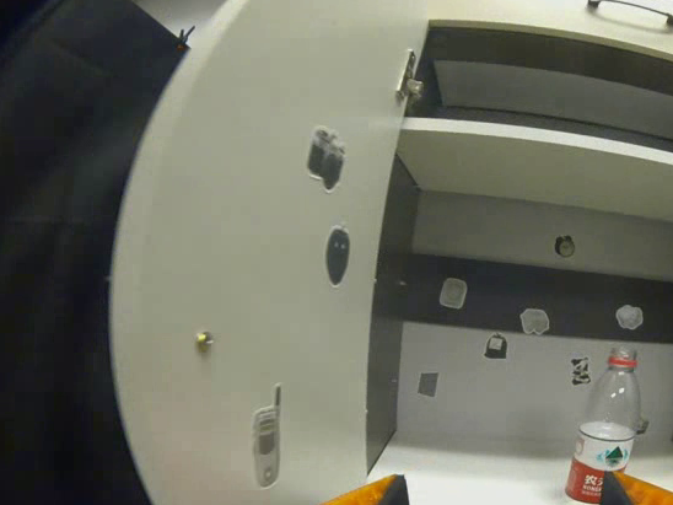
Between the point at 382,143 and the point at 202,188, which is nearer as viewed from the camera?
the point at 202,188

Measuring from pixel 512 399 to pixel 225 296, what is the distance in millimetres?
541

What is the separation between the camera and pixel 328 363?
0.854ft

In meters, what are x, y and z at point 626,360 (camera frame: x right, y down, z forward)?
(0.259, 0.113, 0.273)

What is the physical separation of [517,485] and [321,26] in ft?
1.807

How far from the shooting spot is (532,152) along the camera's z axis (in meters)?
0.362

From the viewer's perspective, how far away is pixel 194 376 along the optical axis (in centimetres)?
13.7

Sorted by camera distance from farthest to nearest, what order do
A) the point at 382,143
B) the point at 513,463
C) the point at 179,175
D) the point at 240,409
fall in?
the point at 513,463, the point at 382,143, the point at 240,409, the point at 179,175

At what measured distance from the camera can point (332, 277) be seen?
261 millimetres

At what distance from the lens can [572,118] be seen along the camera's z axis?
52.6cm

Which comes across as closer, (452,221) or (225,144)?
(225,144)

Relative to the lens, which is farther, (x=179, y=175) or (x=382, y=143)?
(x=382, y=143)

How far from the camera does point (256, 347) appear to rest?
0.179 meters

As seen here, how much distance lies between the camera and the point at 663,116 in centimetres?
40.1

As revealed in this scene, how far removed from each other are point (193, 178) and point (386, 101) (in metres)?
0.234

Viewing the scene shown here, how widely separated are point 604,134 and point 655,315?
0.361 meters

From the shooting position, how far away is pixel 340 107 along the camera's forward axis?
0.236 m

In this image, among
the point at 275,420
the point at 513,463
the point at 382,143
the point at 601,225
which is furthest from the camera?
the point at 601,225

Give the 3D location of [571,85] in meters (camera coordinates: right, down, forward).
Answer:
(0.291, -0.277, 0.428)

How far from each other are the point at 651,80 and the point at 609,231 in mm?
290

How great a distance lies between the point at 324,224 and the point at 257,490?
172 millimetres

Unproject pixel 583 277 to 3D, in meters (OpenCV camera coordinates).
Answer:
(0.374, 0.039, 0.512)

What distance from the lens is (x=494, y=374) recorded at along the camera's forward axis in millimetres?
544
